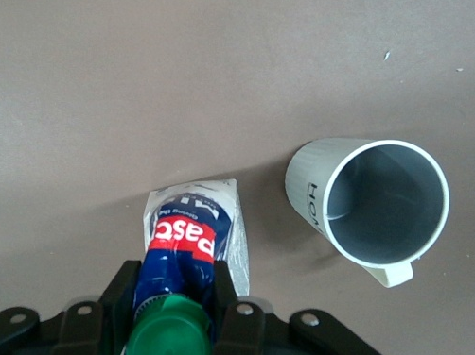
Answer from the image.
lateral correction for the milk near (192, 238) ... Right by 0.8 cm.
depth at the milk near (192, 238) ... 16.8 cm.
the milk near (192, 238) up/down from approach axis (gripper frame) ... Up by 2.5 cm.
